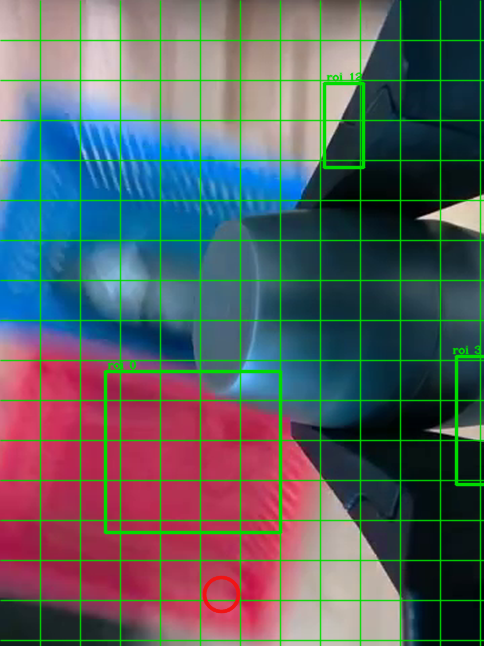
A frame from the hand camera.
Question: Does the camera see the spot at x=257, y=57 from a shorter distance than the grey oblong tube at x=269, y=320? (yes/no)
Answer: no

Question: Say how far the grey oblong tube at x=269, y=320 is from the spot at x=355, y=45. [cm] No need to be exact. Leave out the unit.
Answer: 30

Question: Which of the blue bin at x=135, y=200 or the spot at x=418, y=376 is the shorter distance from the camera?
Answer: spot at x=418, y=376

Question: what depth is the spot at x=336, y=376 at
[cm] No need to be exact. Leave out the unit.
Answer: 7

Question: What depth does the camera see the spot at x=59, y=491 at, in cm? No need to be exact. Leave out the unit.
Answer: 24

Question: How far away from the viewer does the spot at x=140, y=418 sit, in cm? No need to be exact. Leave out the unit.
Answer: 25

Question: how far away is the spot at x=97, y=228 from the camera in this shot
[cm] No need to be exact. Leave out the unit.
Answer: 25

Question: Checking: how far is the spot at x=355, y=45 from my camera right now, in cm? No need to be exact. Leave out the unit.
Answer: 30

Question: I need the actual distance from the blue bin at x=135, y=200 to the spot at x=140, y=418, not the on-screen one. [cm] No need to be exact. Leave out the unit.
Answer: 13

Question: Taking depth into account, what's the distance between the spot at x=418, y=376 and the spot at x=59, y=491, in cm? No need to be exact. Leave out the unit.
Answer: 23

